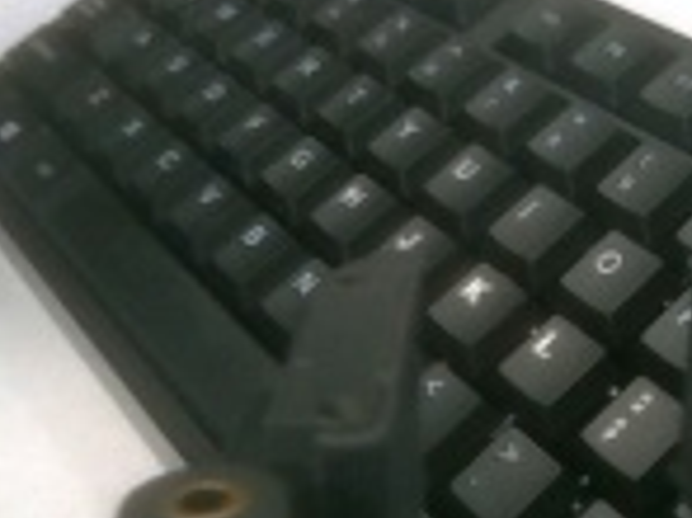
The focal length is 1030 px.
Q1. distance from camera to the surface at (553, 91)?
A1. Roughly 20.2 cm.

Q2. Need depth of the surface at (675, 388) from the camera.
A2. Roughly 15.5 cm.

Q3. Checking: how far is the surface at (473, 473) from the surface at (553, 91)?
A3. Roughly 8.4 cm.

Q4. Ranking the surface at (473, 473) and the surface at (2, 364) by distance from the camera, which comes out farther?
A4. The surface at (2, 364).

Q5. Compute the depth of the surface at (138, 430) in camera coordinates.
A5. Roughly 21.4 cm.

Q6. At what distance from the camera does the surface at (449, 91) appear?
A6. Roughly 21.3 cm.

Q7. Compute the norm of the vector from the surface at (138, 430) to the surface at (675, 388).
A7. Roughly 11.1 cm.

